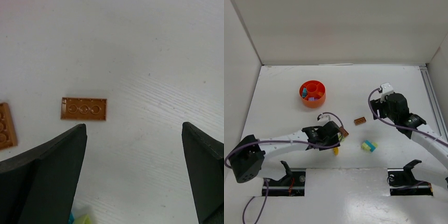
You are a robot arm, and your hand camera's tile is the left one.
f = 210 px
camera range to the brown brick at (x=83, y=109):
29.5 cm
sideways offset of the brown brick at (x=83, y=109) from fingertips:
7.7 cm to the left
